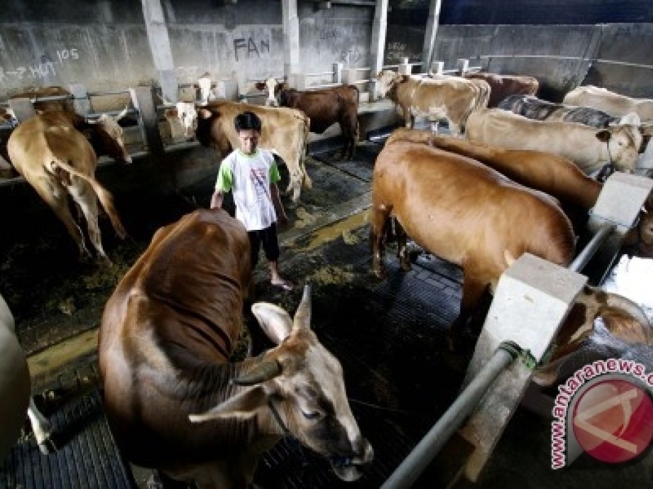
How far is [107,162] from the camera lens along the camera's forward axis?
259 inches

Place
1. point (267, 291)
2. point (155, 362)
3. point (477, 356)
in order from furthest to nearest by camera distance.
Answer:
point (267, 291), point (477, 356), point (155, 362)

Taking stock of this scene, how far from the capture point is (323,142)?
1038 cm

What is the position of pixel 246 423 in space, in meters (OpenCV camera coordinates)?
(-0.47, 1.07, 2.08)

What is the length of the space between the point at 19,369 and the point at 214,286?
1341 mm

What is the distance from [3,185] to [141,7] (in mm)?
10983

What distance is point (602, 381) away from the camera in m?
2.39

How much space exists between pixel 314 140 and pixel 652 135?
23.6ft

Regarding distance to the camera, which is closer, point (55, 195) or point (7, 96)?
point (55, 195)

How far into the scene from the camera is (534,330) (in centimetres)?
208

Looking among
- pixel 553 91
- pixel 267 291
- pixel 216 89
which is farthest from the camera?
pixel 553 91

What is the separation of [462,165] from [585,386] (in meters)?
2.46

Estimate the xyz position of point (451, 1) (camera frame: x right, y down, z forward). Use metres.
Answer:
(7.12, -13.90, 20.32)

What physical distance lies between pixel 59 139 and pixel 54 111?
1.22 m

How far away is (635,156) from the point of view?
555 centimetres

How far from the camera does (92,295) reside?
4633 millimetres

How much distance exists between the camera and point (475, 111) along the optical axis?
731cm

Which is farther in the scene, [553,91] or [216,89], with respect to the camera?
[553,91]

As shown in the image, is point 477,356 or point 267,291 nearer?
point 477,356

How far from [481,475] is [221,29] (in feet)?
57.1

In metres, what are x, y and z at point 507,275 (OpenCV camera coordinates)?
(1.08, 0.19, 2.13)

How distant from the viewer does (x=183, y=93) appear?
14.9 metres

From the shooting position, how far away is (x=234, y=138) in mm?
7362
